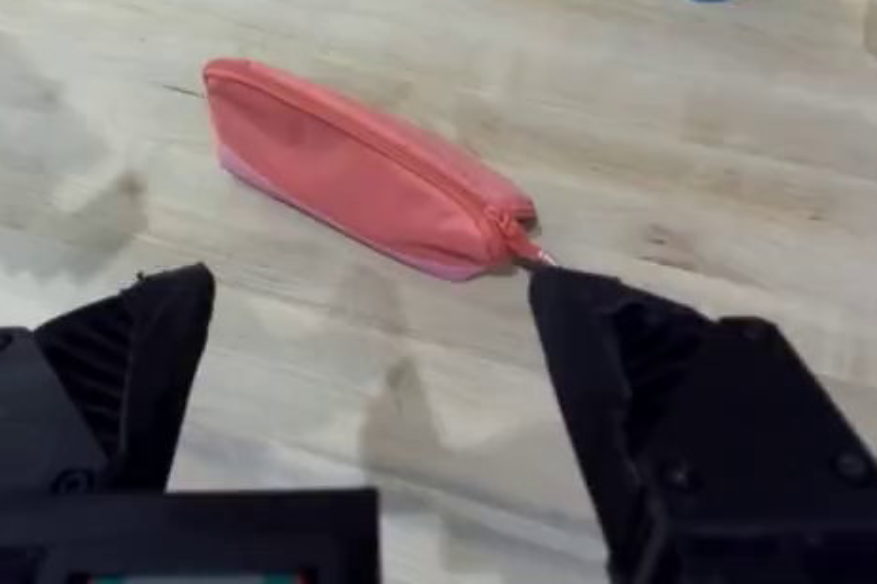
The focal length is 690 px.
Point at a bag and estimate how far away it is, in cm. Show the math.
Position in the image: (332, 156)
Edges: (207, 92), (542, 260)
Size in the image = sqrt((542 - 207)^2 + (260 - 92)^2) = 375 px
Physical size ≈ 24.2 cm
Depth = focal length * physical size / size in the image = 690 * 24.2 / 375 = 44.5 cm
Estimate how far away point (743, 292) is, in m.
0.454
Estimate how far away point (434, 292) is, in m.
0.473
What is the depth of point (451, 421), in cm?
45.1
